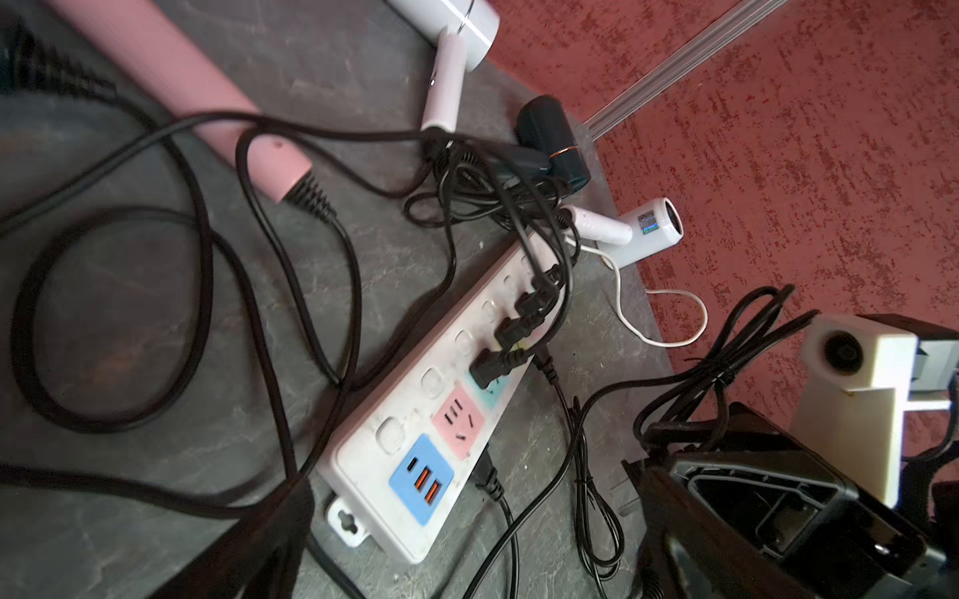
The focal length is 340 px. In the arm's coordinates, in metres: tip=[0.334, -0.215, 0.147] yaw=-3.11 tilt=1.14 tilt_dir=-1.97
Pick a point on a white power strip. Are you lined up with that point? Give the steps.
White power strip: at (404, 450)
Where the gripper would land if lowered straight down: (310, 491)
Error right in the picture: about 0.038 m
Error up in the picture: about 0.020 m
Picture right, in the arm's axes = (cos(yaw), sin(yaw)) = (cos(-3.11), sin(-3.11)) = (-1.000, -0.032)
Picture up, in the arm's axes = (-sin(yaw), cos(yaw)) = (0.032, -1.000)
Move = error right * picture right + error up * picture up = 0.038 * (-1.000, -0.032) + 0.020 * (0.032, -1.000) = (-0.037, -0.021) m
Goal = tip + move = (0.334, -0.215) + (-0.037, -0.021) = (0.297, -0.236) m
Distance to move = sqrt((-0.037)^2 + (-0.021)^2) = 0.043 m
Lined up (within 0.02 m)? 0.043 >= 0.02, so no
